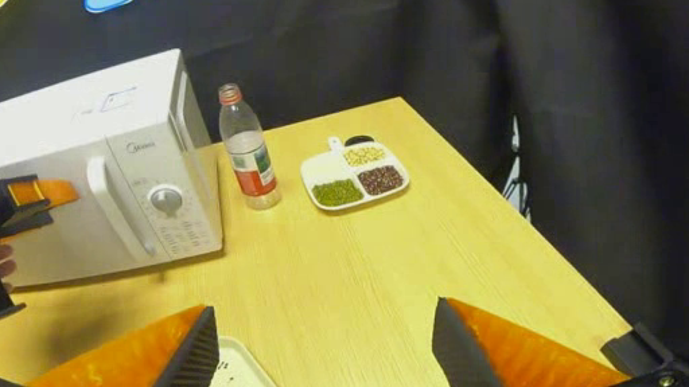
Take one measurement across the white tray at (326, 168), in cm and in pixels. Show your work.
Actual size ≈ 15.5 cm
Edges: (304, 184), (395, 156)
Size in pixels = sqrt((395 - 304)^2 + (184 - 156)^2) = 95 px
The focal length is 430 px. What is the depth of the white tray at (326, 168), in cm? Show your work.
Distance = focal length * actual size / size in pixels = 430 * 15.5 / 95 = 70.2 cm
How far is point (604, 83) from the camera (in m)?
0.610
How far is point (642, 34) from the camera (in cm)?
52.2
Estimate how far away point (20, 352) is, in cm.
41.4
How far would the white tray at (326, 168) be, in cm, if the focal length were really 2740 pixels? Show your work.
Distance = focal length * actual size / size in pixels = 2740 * 15.5 / 95 = 447.1 cm
